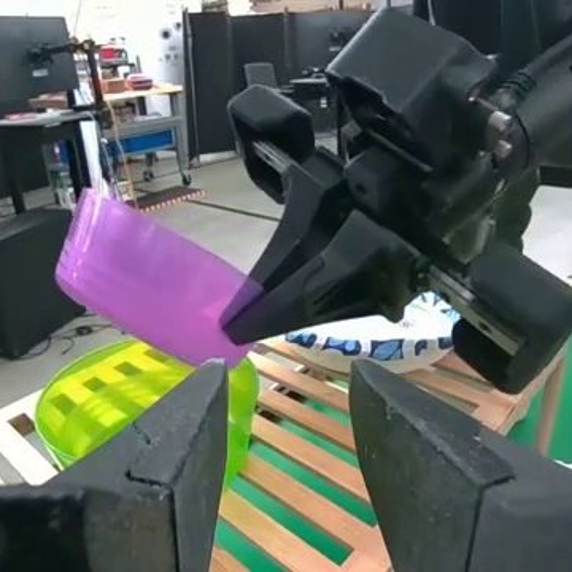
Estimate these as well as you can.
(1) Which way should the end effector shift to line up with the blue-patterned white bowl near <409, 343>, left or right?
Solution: right
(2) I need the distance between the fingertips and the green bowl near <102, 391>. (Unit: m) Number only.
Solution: 0.279
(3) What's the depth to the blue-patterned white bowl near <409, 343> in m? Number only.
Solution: 0.307
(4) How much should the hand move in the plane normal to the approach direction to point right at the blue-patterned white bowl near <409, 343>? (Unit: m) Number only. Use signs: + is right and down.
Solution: [0.089, 0.079]
